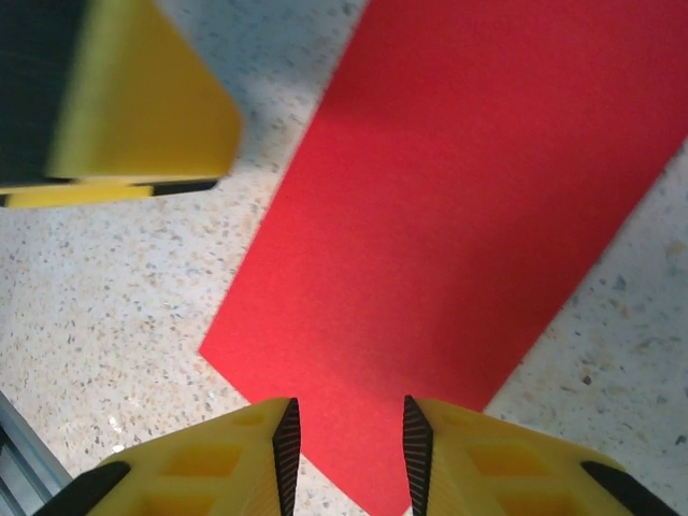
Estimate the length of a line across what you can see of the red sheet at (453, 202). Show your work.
Real size ≈ 10.0 cm
Edge pixels: (321, 105), (571, 289)
Apparent size = √((571 − 321)² + (289 − 105)²) = 310 px
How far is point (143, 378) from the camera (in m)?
0.20
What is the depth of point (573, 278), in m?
0.11
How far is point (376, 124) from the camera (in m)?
0.14
